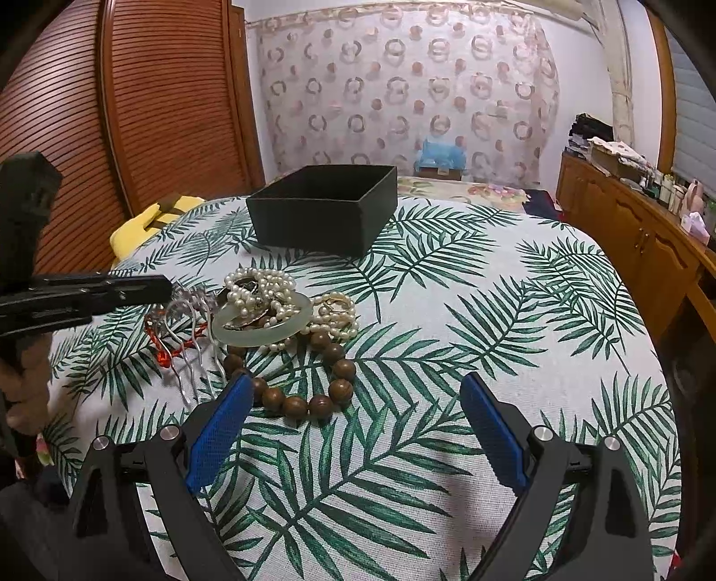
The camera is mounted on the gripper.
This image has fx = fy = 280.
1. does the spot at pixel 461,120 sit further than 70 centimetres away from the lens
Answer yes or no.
Yes
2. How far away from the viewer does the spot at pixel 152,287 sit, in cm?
Around 14.8 centimetres
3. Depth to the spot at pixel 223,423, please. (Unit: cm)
Around 8.0 centimetres
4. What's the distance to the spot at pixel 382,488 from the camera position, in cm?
Around 10.9 centimetres
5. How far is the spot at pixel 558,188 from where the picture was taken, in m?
Around 1.613 metres
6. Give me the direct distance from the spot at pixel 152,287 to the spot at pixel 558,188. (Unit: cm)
Around 243.8 centimetres
